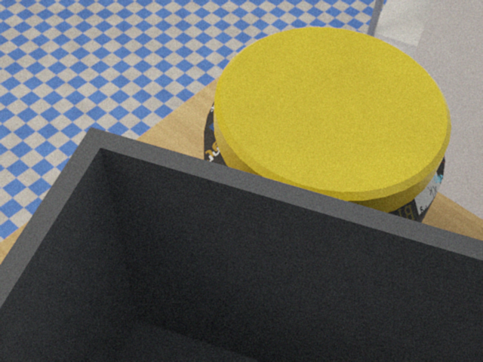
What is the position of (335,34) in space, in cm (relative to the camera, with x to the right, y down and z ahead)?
(3.6, -5.6, 23.0)

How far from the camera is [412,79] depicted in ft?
0.711

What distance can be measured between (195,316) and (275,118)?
9.0 centimetres

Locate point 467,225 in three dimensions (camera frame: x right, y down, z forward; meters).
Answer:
(0.115, 0.022, 0.308)

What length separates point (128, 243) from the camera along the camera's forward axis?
0.697ft

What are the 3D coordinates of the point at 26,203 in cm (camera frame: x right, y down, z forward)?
(-48.7, 5.0, 137.4)

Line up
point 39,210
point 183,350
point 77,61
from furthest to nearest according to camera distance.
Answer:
1. point 77,61
2. point 183,350
3. point 39,210

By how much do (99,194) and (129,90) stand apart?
1467 mm

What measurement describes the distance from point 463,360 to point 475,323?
0.027 meters

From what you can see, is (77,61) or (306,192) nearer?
(306,192)

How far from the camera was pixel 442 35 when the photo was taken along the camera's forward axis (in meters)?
0.686

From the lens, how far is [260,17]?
181.4 centimetres

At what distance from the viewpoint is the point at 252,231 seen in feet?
0.593

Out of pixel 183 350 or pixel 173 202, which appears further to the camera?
pixel 183 350

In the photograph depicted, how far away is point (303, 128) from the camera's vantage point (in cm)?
20.0

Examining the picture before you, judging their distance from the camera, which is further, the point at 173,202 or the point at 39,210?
the point at 173,202

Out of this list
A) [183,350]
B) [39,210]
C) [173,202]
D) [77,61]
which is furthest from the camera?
[77,61]

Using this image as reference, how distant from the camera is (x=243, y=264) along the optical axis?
19.7 centimetres

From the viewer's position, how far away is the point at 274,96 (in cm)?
20.8

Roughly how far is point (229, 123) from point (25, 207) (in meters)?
1.267

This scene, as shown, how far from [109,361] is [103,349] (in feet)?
0.050

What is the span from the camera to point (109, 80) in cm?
162.3

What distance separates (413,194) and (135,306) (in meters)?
0.126
